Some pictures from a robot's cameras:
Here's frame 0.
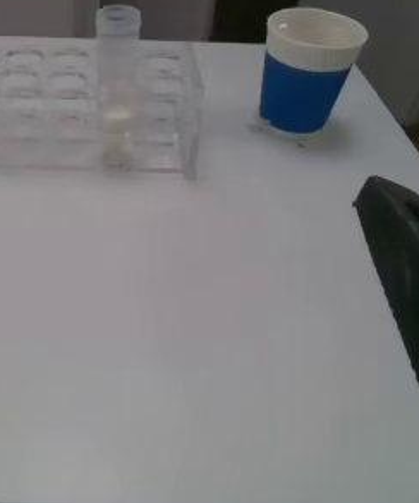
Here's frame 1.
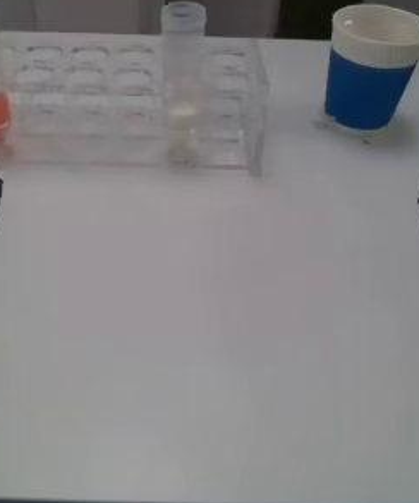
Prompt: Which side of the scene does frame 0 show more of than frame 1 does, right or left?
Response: right

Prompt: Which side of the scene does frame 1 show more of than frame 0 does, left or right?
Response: left

